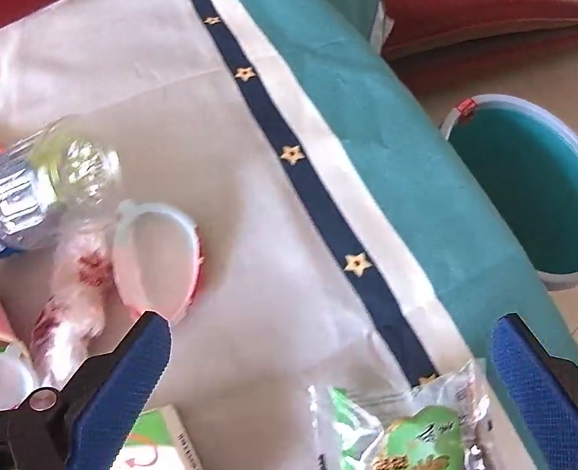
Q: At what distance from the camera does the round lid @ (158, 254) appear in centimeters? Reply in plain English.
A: The distance from the camera to the round lid @ (158, 254) is 24.0 cm.
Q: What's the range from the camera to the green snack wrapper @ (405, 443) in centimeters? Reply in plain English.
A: Along the camera's viewing axis, the green snack wrapper @ (405, 443) is 18.0 cm out.
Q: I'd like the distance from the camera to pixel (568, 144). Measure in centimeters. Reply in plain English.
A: From the lens, pixel (568, 144) is about 39.1 cm away.
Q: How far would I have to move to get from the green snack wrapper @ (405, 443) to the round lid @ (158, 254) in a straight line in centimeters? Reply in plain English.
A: The straight-line distance between the green snack wrapper @ (405, 443) and the round lid @ (158, 254) is 17.8 cm.
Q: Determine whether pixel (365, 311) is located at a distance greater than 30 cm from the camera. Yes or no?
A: No
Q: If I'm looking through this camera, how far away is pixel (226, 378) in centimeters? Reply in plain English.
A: The camera is separated from pixel (226, 378) by 21.6 cm.
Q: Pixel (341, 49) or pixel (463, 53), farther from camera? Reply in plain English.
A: In this photo, of pixel (341, 49) and pixel (463, 53), the more distant one is pixel (463, 53).
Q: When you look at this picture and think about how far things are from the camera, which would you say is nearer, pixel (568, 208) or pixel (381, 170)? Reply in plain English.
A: Between pixel (568, 208) and pixel (381, 170), the one more in the foreground is pixel (381, 170).
